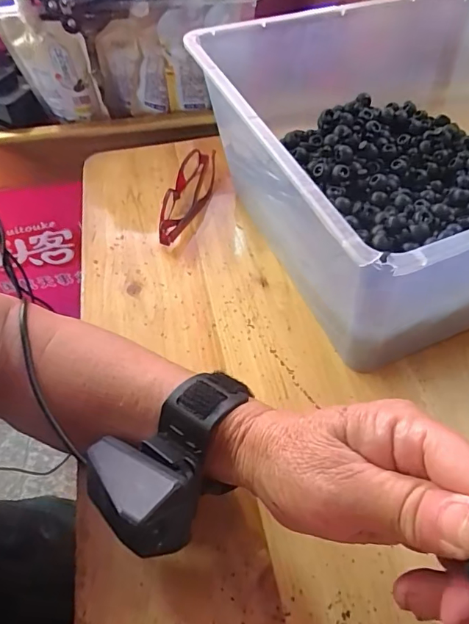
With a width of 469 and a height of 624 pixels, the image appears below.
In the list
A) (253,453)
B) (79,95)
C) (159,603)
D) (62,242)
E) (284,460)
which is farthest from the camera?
(62,242)

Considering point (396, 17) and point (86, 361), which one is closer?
point (86, 361)

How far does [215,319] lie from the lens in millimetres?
372

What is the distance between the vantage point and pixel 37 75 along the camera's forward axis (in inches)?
21.56

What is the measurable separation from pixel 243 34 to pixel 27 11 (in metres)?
0.255

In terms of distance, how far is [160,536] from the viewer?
0.200 m

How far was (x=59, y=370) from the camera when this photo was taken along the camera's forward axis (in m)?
0.274

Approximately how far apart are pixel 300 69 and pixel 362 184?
15.2 cm

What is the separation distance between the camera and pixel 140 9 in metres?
0.489

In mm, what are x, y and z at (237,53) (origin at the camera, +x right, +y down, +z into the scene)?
(6, -234, 408)

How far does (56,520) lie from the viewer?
44.0 centimetres

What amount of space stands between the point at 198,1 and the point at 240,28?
141 mm

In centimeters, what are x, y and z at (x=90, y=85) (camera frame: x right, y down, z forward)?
(-16.7, -27.0, 55.8)

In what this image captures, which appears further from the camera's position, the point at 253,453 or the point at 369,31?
the point at 369,31

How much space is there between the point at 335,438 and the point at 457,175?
1.028ft

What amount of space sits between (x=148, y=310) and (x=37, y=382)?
0.409 feet

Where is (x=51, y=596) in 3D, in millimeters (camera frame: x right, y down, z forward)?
(-127, 203, 343)

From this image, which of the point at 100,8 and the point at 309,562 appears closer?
the point at 309,562

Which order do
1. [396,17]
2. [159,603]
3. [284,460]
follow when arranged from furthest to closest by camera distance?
[396,17]
[159,603]
[284,460]

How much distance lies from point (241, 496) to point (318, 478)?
0.125 meters

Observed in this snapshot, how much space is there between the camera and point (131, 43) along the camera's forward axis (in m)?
0.523

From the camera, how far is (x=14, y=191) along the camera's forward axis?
0.643 m

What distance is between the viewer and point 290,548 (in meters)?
0.261
